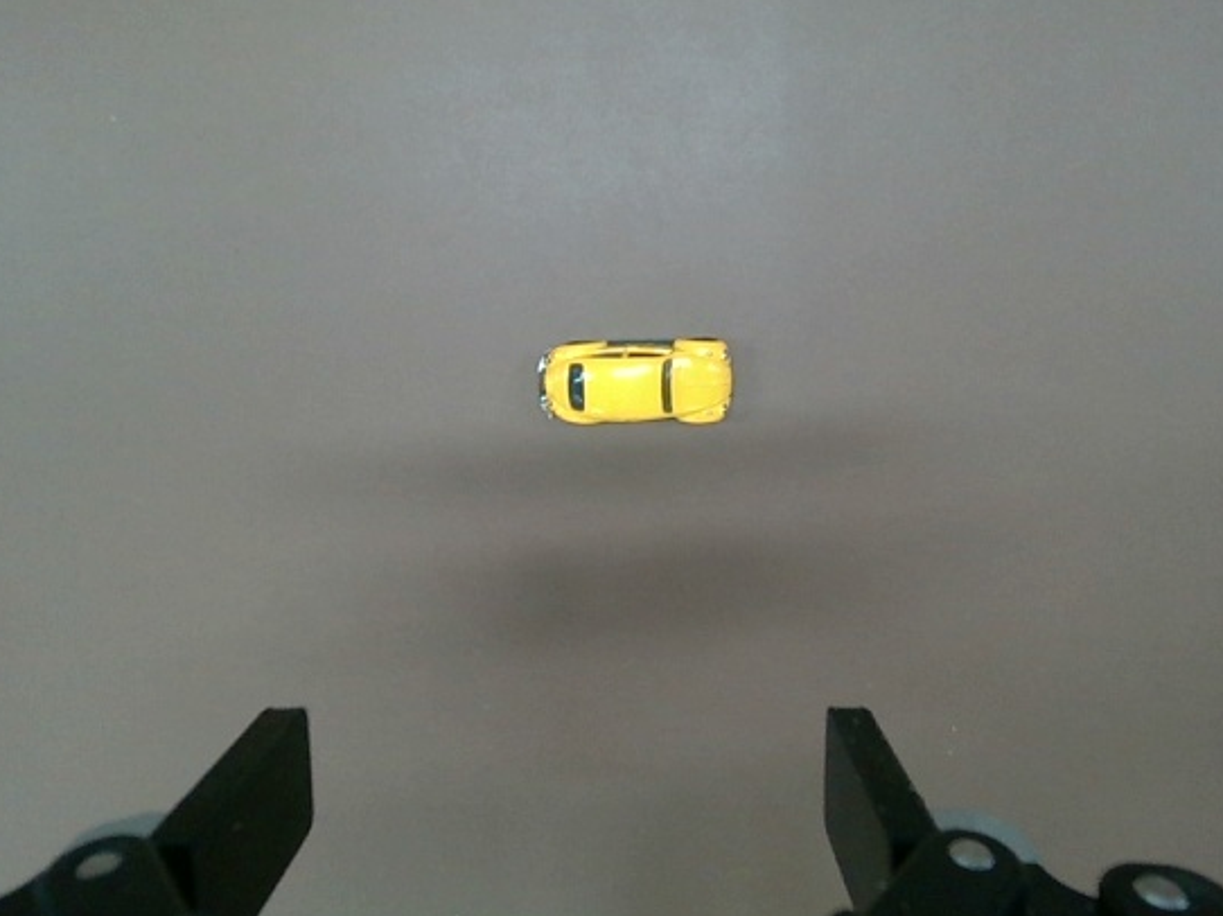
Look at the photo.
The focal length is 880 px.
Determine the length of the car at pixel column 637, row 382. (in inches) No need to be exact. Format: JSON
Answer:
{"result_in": 4}
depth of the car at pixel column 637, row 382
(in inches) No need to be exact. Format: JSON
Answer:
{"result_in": 19}
